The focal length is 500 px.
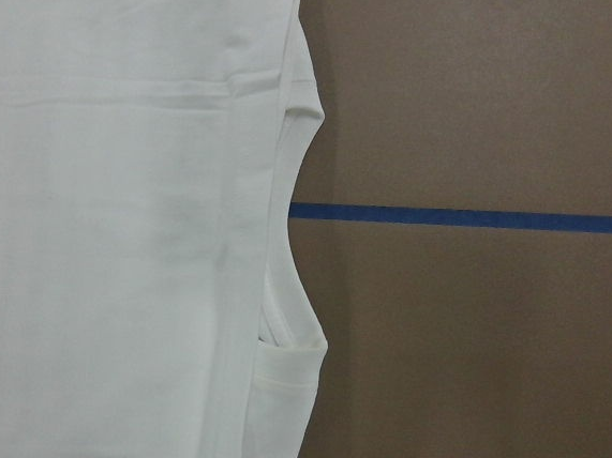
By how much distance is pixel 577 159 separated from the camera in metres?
0.29

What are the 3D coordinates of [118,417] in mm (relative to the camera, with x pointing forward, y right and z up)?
(297, -112, -113)

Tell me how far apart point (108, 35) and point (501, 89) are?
0.27m

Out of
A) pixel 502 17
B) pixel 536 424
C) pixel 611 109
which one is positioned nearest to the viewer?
pixel 536 424

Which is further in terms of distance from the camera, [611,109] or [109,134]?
[109,134]

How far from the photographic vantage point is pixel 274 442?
0.926ft

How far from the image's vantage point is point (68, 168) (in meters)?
0.33

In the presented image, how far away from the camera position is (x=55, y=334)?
0.31 meters

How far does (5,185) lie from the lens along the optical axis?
33.7cm

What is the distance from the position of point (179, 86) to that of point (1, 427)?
0.796 feet

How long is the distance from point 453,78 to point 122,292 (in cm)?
24.7

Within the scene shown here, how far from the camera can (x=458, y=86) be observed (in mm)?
310

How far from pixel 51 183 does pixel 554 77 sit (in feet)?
1.08

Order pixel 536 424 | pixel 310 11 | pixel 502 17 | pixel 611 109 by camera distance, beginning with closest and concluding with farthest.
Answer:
1. pixel 536 424
2. pixel 611 109
3. pixel 502 17
4. pixel 310 11

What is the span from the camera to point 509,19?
1.026 feet

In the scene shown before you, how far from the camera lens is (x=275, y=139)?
1.041 ft

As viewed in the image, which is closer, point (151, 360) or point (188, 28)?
point (151, 360)

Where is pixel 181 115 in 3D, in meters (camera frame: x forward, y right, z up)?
(0.330, -0.082, 0.075)

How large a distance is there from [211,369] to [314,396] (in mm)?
63

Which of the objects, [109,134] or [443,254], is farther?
[109,134]

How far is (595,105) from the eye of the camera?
29.5 centimetres

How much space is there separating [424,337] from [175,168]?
7.41 inches

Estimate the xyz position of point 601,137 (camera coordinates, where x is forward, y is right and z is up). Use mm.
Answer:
(291, 176, 55)
